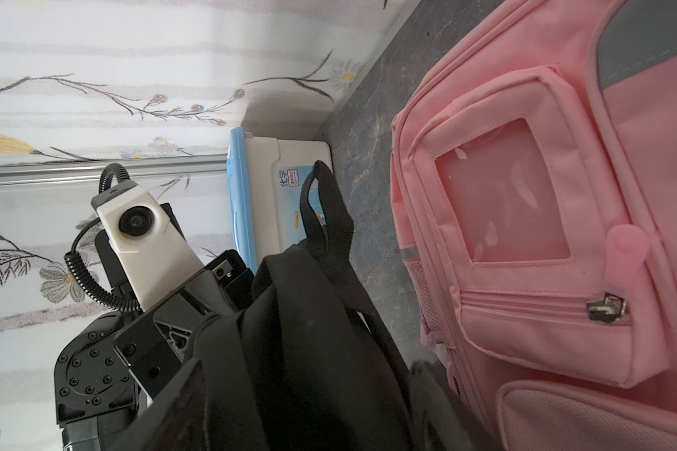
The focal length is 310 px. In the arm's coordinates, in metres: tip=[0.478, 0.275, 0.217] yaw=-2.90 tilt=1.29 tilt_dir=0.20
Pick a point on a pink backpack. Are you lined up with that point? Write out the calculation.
Pink backpack: at (568, 169)
Spot straight below the gripper: (648, 286)
Error right in the picture ≈ -0.043 m
Error up in the picture ≈ 0.035 m
Picture right, in the arm's axes = (cos(yaw), sin(yaw)) = (cos(-2.90), sin(-2.90)) = (-0.971, -0.239)
Picture up, in the arm's axes = (-sin(yaw), cos(yaw)) = (0.239, -0.971)
Move = error right · picture right + error up · picture up = -0.043 · (-0.971, -0.239) + 0.035 · (0.239, -0.971) = (0.050, -0.024) m
Target = tip + move = (0.478, 0.275) + (0.050, -0.024) = (0.528, 0.251) m
Length of the move = √(0.050² + (-0.024)²) = 0.055 m
Lined up (within 0.02 m)? 0.055 ≥ 0.02, so no
